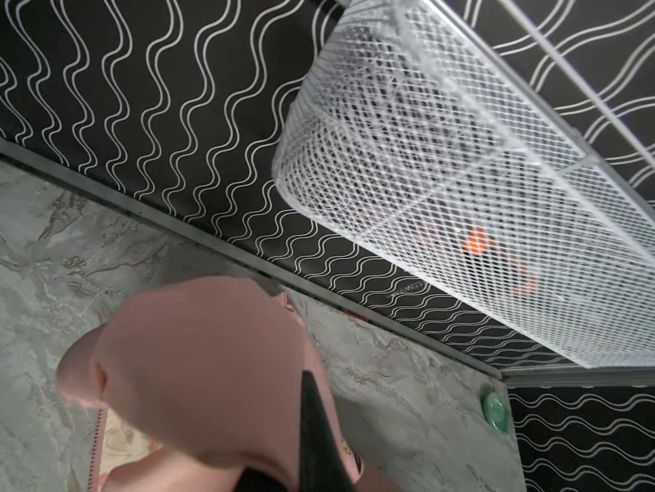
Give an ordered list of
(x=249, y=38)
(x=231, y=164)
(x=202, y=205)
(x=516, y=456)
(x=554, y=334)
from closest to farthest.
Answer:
1. (x=249, y=38)
2. (x=554, y=334)
3. (x=231, y=164)
4. (x=202, y=205)
5. (x=516, y=456)

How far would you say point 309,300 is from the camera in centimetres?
51.7

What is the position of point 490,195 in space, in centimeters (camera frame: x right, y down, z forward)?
(8.8, -2.7, 16.1)

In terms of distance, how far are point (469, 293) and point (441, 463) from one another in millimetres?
466

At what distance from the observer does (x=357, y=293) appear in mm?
566

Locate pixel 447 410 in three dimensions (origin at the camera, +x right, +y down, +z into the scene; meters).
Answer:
(0.243, 0.317, 0.612)

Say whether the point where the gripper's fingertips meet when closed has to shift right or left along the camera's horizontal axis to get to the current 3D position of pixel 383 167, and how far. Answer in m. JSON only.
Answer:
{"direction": "right", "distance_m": 0.042}

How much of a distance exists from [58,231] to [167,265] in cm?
14.3

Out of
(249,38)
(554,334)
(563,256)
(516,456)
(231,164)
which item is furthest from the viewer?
(516,456)

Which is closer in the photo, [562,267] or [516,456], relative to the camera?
[562,267]

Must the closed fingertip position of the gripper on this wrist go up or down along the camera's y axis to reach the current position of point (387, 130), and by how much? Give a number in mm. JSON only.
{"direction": "up", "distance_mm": 100}

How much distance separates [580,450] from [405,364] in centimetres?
41.9

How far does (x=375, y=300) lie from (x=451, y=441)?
11.46 inches

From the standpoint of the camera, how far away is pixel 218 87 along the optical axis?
27.7cm

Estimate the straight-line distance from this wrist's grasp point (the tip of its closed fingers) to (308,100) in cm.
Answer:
13.5

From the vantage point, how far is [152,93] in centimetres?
28.7

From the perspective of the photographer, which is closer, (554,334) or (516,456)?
(554,334)

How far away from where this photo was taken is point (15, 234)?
303mm

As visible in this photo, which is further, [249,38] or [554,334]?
[554,334]

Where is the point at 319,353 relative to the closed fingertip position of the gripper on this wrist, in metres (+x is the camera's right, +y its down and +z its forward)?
(-0.006, 0.127, 0.392)

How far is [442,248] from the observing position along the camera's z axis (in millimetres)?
206

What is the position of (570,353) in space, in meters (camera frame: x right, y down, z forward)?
(0.230, 0.095, 0.294)

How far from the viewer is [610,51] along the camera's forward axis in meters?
0.232

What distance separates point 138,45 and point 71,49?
0.083 meters

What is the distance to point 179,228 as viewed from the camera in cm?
43.6

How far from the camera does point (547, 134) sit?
27.2 cm

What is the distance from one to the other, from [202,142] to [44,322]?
27.8 cm
